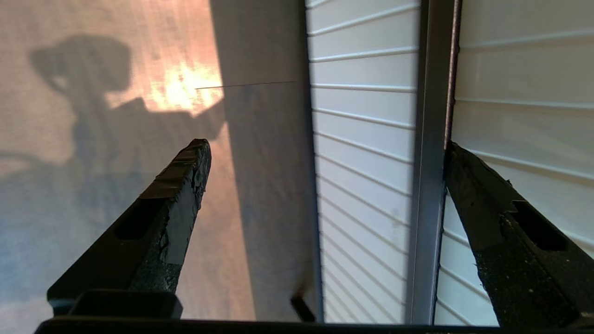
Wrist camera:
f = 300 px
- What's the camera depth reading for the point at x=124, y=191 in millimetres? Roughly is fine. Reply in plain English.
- Depth: 323 millimeters.
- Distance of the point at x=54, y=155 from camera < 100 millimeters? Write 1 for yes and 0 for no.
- 0
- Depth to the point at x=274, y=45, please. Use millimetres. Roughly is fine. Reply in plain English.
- That's 340 millimeters.
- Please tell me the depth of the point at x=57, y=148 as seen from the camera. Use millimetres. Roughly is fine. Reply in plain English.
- Roughly 289 millimeters.
